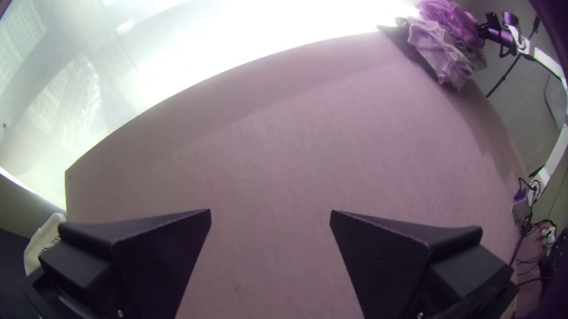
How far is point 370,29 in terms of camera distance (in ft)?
1.462

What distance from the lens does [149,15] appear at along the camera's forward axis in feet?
0.889

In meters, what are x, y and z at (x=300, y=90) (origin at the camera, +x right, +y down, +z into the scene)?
(0.053, -0.127, 0.337)

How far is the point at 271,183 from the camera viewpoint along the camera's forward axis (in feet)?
0.891

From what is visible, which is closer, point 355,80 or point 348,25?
point 355,80

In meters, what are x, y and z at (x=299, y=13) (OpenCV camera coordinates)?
(0.080, -0.403, 0.435)

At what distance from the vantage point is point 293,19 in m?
0.443

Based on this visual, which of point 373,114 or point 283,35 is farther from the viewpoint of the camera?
point 283,35

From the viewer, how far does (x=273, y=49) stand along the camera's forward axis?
389 mm

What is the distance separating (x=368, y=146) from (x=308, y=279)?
214mm

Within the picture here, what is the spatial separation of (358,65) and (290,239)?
37.0 cm

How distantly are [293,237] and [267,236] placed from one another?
0.107 feet

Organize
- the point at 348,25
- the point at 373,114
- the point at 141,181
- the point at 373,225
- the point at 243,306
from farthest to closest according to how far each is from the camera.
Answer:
the point at 348,25 → the point at 373,114 → the point at 141,181 → the point at 243,306 → the point at 373,225

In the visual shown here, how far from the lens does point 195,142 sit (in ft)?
0.982

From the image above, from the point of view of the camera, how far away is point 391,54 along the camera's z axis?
1.309ft

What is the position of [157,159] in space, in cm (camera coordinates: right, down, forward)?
(-17.7, -0.7, 28.9)

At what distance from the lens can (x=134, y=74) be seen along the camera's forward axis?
1.168ft

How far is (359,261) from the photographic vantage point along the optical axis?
0.077 meters

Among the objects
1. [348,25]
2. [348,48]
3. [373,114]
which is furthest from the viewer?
[348,25]

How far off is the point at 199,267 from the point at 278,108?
26.3cm

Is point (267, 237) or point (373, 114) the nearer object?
point (267, 237)

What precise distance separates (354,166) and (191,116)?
0.886 ft

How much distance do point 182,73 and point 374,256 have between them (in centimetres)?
50.6
